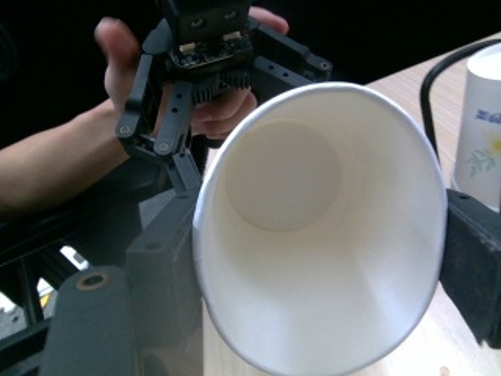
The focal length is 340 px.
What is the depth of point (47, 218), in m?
0.39
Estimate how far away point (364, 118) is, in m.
0.09
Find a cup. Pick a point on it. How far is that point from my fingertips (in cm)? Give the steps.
Where the fingertips would meet: at (317, 207), depth ≈ 11.2 cm
Cup: at (321, 212), depth ≈ 15.5 cm
Ahead = object depth − fingertip depth = 15.5 − 11.2 = 4.3 cm
Right of the fingertips ≈ 0.5 cm
Down from the fingertips ≈ 0.5 cm
Distance = √(ahead² + right² + down²) = √(4.3² + 0.5² + 0.5²) = 4.4 cm
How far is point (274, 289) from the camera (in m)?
0.11
